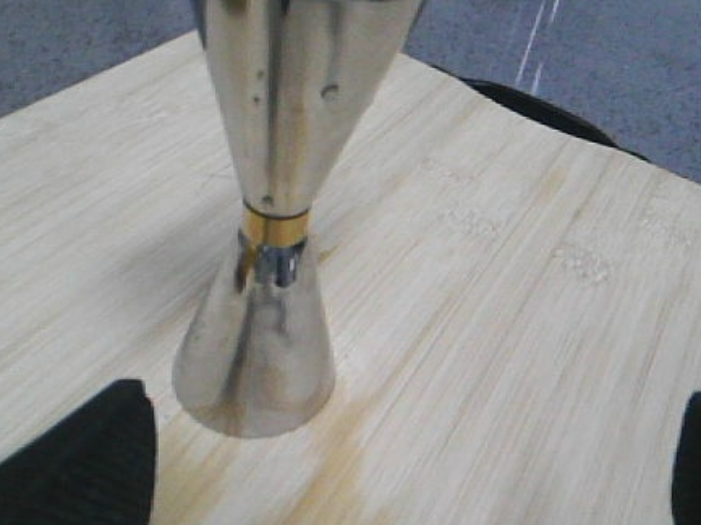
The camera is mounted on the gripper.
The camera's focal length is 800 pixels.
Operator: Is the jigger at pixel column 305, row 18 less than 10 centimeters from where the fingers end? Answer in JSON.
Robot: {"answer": true}
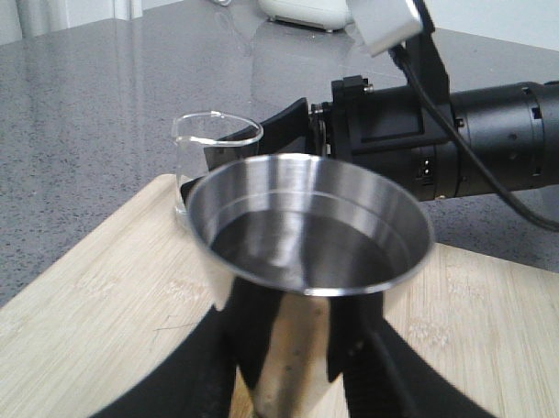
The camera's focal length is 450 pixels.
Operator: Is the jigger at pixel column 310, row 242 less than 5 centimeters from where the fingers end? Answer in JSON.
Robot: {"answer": true}
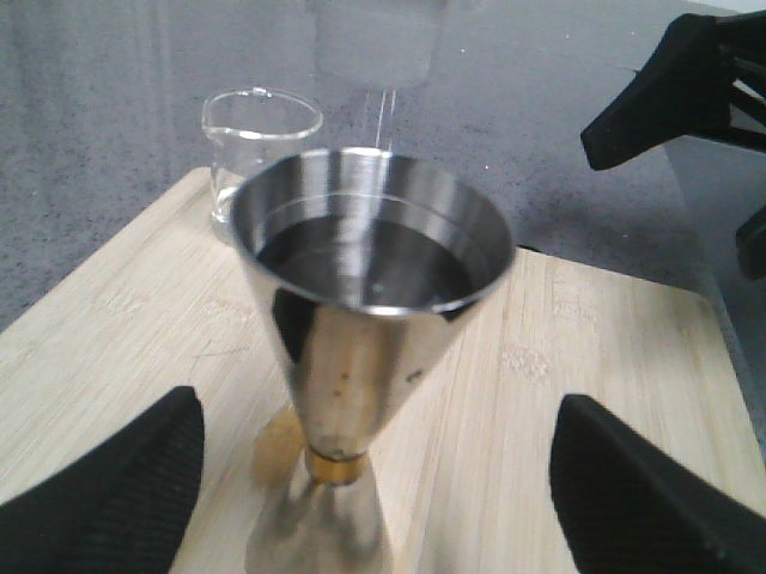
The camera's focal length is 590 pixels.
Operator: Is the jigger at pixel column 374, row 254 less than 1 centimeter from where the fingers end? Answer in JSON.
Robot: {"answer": false}
